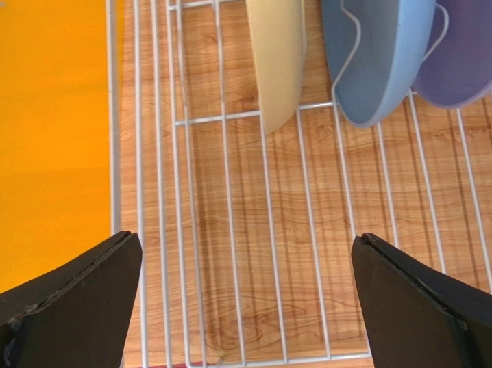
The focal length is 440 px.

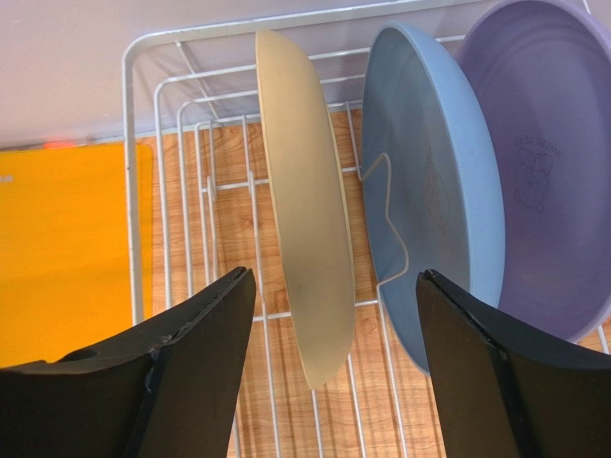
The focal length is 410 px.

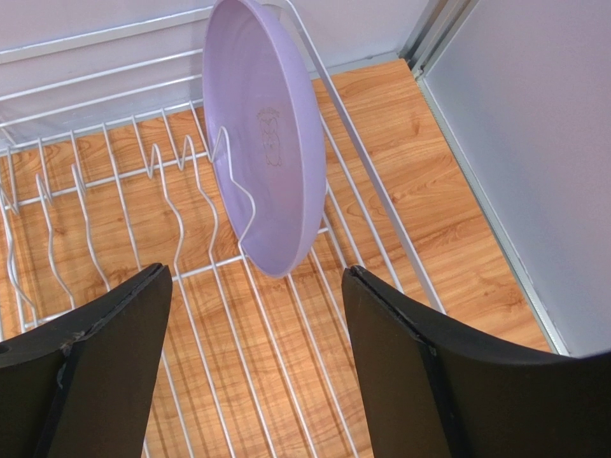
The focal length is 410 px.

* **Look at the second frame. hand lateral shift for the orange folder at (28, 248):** 252 mm to the left
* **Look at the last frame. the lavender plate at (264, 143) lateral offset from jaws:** 7 mm to the right
